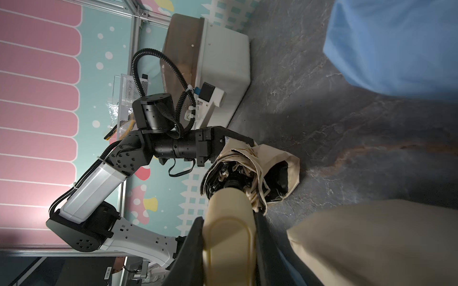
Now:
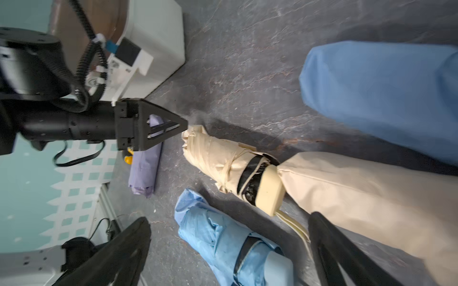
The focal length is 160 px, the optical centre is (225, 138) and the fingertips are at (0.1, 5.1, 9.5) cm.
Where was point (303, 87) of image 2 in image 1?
[339, 63]
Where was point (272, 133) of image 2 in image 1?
[327, 141]
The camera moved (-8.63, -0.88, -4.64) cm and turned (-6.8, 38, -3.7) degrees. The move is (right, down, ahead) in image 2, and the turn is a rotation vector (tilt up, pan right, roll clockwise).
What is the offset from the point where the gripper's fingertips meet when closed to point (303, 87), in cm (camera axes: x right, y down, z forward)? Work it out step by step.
Match in image 1: (339, 63)
Lens distortion: small
Corrected for the turn = (339, 63) rotated by (6.8, -38, 3.7) degrees = (224, 59)
Disparity in x = 224 - 303 = -79 px
Pixels from centre = 224 - 225 = -1 px
Depth = (focal length * move right - pixels from centre * move ahead) / disparity = (160 * (-8.63) - (-1) * (-4.64)) / (-79) = (-1380.8 - 4.64) / (-79) = -1385.44 / (-79) = 17.5 cm
Right of the camera ≈ 8.6 cm
Down from the camera ≈ -5.2 cm
Offset = (right, down, depth) - fingertips = (8.6, -5.2, 17.5) - (0.1, 5.1, 9.5) = (8.5, -10.3, 8.0) cm
Is that point where the fingertips would close? no
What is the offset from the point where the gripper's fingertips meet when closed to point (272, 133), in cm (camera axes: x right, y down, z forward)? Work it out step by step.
Match in image 1: (327, 141)
Lens distortion: small
Corrected for the turn = (327, 141) rotated by (6.8, -38, 3.7) degrees = (210, 125)
Disparity in x = 210 - 272 = -62 px
Pixels from centre = 210 - 225 = -15 px
Depth = (focal length * move right - pixels from centre * move ahead) / disparity = (160 * (-8.63) - (-15) * (-4.64)) / (-62) = (-1380.8 - 69.6) / (-62) = -1450.4 / (-62) = 23.4 cm
Right of the camera = (x - centre x) * depth / focal length = (272 - 225) * 23.4 / 160 = 6.9 cm
Down from the camera = (y - centre y) * depth / focal length = (133 - 138) * 23.4 / 160 = -0.7 cm
Offset = (right, down, depth) - fingertips = (6.9, -0.7, 23.4) - (0.1, 5.1, 9.5) = (6.8, -5.8, 13.9) cm
Is that point where the fingertips would close? no
